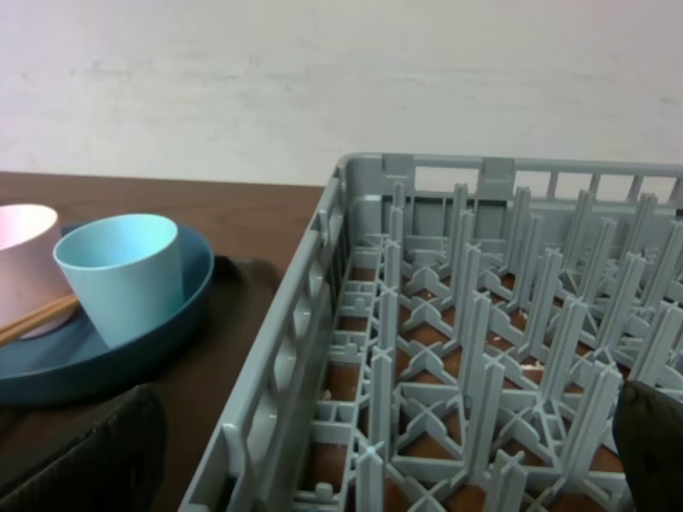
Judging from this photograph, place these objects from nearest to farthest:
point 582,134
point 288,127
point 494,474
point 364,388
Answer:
point 494,474, point 364,388, point 582,134, point 288,127

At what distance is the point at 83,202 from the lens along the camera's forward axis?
600 millimetres

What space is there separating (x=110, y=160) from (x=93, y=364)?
44.8 centimetres

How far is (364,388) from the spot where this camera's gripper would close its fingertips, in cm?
21.0

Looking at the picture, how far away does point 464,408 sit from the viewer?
0.924ft

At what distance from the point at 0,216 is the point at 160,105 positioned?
292 millimetres

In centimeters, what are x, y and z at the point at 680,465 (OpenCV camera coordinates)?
(5.6, 3.5, 7.1)

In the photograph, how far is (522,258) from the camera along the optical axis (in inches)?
15.33

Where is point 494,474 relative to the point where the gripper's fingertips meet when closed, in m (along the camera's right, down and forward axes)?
(0.072, 0.079, 0.138)

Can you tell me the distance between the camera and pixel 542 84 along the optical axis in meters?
0.51

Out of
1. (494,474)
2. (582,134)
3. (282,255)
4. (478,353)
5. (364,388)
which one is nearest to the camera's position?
(494,474)

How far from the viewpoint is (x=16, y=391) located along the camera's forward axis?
0.945 ft

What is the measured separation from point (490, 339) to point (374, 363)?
14.5 cm

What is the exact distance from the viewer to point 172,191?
0.63m

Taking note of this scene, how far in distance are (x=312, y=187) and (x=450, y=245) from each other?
252 millimetres

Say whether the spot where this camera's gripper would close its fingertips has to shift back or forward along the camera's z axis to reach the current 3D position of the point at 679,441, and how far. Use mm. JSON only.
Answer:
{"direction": "back", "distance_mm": 24}

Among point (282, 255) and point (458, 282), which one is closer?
point (458, 282)

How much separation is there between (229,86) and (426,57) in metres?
0.24

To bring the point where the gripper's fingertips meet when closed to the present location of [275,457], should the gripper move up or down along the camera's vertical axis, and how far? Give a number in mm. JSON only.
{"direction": "down", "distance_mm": 58}

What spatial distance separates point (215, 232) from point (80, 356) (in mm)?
205

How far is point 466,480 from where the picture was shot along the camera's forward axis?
0.24 meters

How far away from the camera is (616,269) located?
1.305 feet

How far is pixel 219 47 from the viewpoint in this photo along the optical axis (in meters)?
0.56

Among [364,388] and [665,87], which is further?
[665,87]

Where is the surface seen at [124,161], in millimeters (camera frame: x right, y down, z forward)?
(-296, -130, 657)

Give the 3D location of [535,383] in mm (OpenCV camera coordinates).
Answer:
(133, 87, 305)

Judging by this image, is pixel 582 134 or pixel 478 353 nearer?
pixel 478 353
